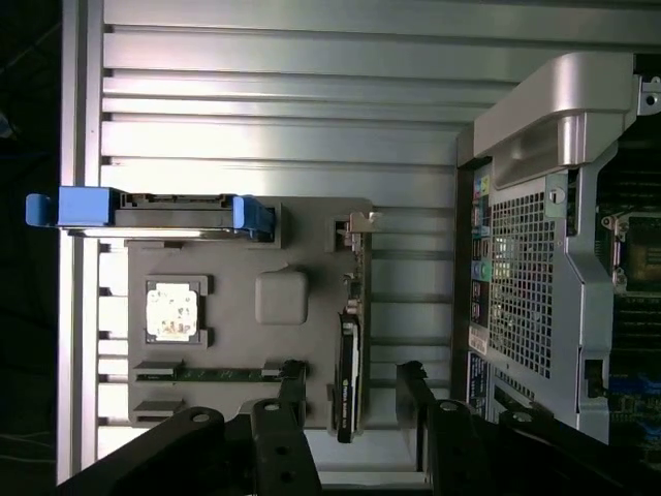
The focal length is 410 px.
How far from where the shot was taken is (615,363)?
35.9 centimetres

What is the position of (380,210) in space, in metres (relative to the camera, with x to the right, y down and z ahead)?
(0.047, -0.039, 0.374)

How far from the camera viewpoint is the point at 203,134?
370mm

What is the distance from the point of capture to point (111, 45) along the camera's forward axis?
370 mm

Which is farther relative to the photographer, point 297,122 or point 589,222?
point 297,122

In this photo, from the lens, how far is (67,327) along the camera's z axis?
0.370 metres

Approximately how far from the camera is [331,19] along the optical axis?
14.50 inches

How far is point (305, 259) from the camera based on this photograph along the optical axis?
0.367m

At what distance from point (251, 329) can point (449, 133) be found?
253 millimetres

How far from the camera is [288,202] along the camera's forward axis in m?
0.365

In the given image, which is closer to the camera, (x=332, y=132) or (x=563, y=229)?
(x=563, y=229)

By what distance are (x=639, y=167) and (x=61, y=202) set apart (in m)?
0.442

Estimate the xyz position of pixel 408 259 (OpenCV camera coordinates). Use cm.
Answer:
(7.2, 0.6, 37.4)

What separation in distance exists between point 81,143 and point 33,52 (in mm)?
1176

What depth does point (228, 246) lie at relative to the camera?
0.364m

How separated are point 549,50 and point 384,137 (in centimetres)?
17.3

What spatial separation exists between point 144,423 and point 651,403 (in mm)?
447

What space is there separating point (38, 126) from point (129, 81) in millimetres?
1098

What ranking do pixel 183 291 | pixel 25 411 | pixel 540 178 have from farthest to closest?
pixel 25 411 → pixel 183 291 → pixel 540 178

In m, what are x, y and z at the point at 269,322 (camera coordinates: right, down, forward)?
(-0.034, 0.039, 0.228)

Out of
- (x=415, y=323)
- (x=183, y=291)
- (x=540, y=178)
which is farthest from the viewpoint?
(x=415, y=323)

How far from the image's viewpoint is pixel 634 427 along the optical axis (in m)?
0.360

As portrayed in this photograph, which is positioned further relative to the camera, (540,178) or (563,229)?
(540,178)
